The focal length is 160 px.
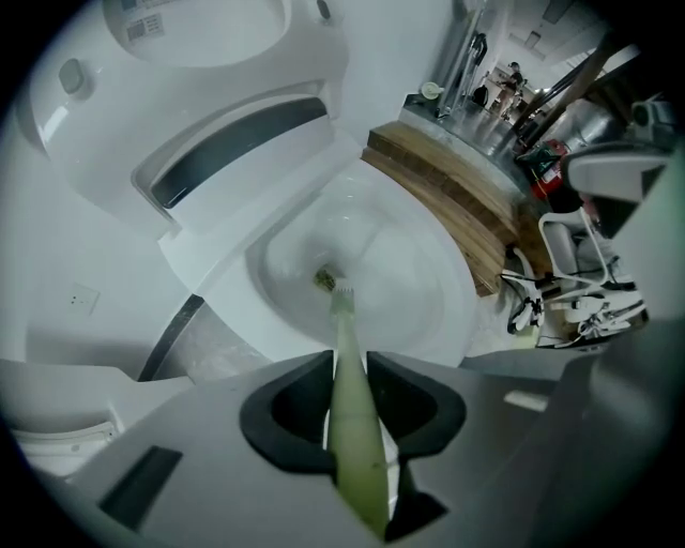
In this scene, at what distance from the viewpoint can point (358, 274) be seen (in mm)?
449

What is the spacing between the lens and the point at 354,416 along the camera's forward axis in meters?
0.074

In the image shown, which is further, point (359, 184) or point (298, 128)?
point (359, 184)

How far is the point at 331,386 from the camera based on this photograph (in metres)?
0.099

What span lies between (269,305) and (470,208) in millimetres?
1013

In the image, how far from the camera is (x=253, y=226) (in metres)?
0.211

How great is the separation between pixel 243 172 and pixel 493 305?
112.1 centimetres

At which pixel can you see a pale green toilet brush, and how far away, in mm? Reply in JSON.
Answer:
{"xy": [348, 397], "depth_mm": 89}

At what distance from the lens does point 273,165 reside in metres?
0.202

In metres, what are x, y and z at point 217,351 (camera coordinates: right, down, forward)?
(-0.502, 0.313, 0.504)

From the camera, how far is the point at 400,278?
377 millimetres

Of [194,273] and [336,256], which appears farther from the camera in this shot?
[336,256]

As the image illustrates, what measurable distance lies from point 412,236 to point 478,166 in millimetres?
1036

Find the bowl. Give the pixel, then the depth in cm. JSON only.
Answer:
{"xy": [417, 290], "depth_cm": 34.3}

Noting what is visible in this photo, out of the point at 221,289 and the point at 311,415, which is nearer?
the point at 311,415

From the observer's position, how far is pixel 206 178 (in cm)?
14.3

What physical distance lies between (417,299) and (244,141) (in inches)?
16.42

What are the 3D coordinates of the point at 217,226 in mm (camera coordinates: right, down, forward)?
(-175, -64, 185)

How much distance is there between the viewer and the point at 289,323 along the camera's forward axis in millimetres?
203
